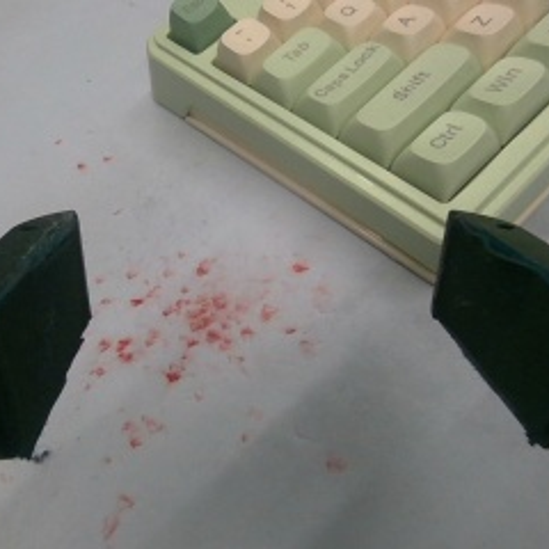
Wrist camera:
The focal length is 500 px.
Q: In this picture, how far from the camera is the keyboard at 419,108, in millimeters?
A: 132 mm
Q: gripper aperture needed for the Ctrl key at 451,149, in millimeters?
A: 23 mm
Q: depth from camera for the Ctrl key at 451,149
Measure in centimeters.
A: 12.4 cm
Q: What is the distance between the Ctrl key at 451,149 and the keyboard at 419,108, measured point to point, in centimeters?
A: 1.7 cm
